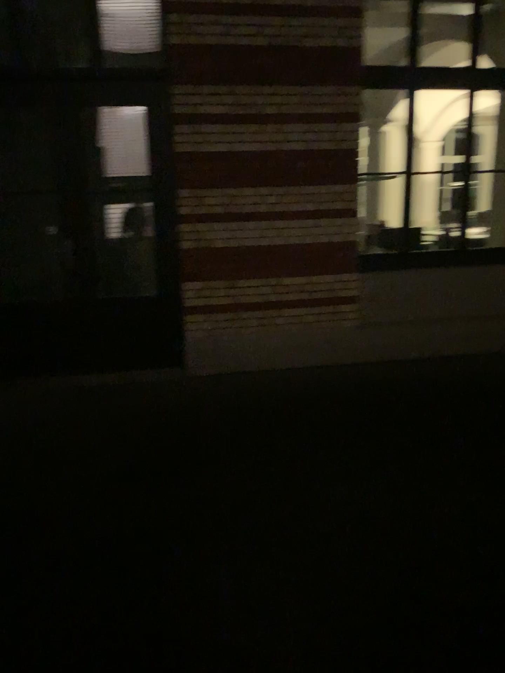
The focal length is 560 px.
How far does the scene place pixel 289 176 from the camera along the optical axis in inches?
183

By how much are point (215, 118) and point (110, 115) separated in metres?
0.86

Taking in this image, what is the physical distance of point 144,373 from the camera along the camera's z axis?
4.91 metres

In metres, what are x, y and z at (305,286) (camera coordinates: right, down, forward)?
(0.47, -0.37, 4.91)

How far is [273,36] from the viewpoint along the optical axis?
4.40 metres

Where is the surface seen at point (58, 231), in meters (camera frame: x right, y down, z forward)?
(-1.62, -0.82, 4.68)

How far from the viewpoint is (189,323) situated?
15.8 ft

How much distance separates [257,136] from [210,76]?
586 millimetres

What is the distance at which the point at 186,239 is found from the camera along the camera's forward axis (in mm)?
4676

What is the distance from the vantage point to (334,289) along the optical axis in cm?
495

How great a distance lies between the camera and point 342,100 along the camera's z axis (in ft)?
15.0

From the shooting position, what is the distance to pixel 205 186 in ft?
15.0

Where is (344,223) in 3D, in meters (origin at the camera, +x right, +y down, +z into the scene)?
(0.81, -0.91, 4.82)

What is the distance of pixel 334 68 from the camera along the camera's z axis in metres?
4.52
